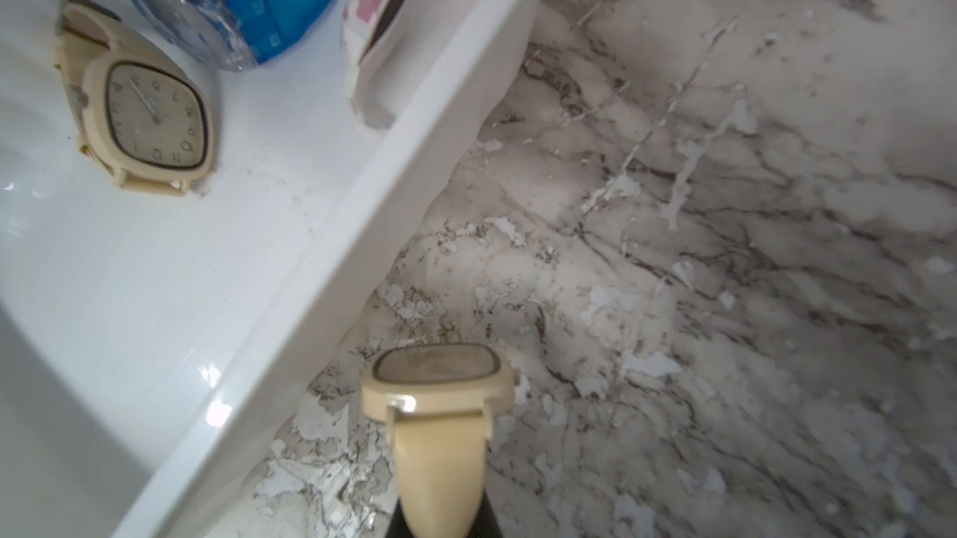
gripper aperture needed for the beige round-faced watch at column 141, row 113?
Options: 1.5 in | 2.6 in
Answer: 1.5 in
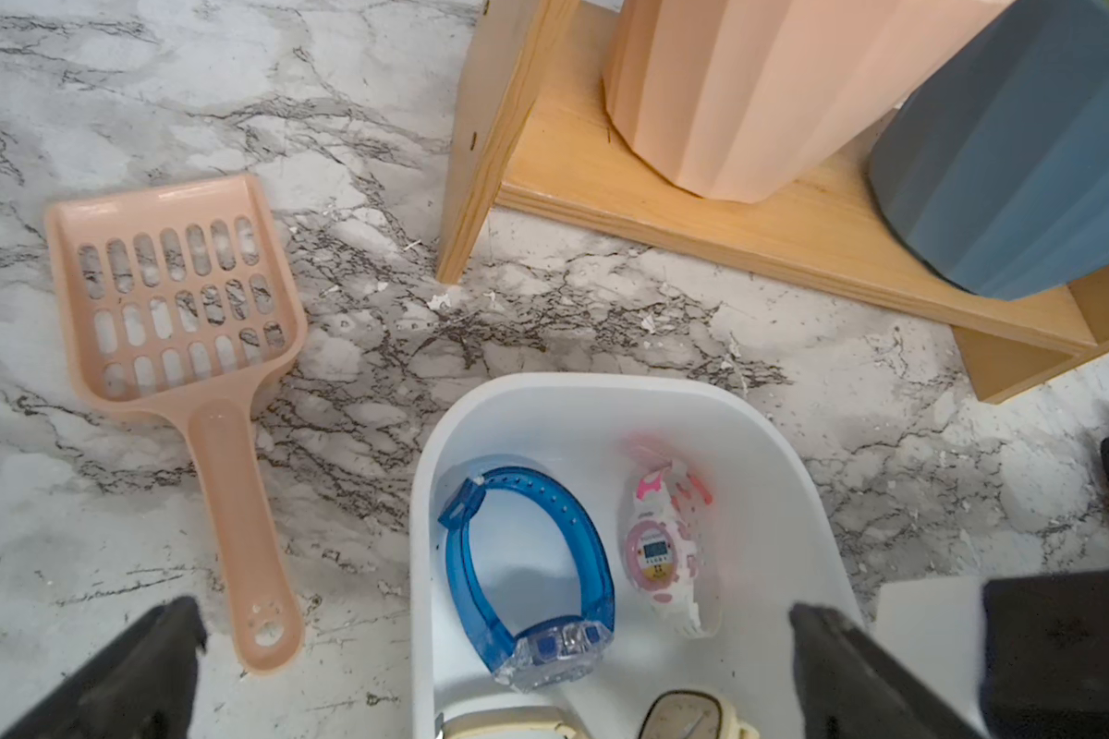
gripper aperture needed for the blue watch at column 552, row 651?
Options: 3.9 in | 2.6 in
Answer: 2.6 in
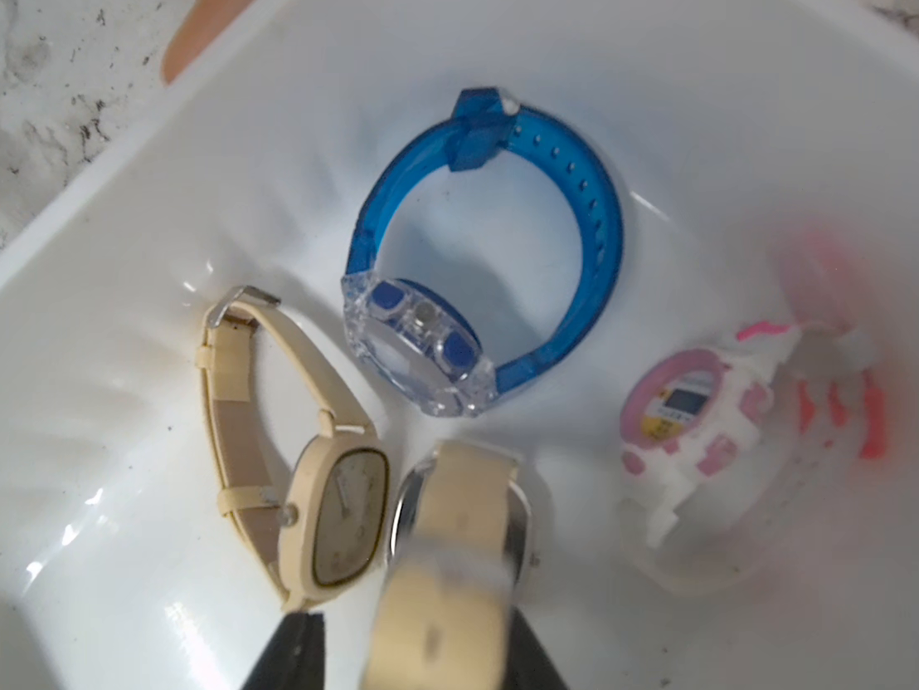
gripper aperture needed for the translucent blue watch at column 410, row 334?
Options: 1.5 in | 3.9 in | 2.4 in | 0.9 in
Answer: 2.4 in
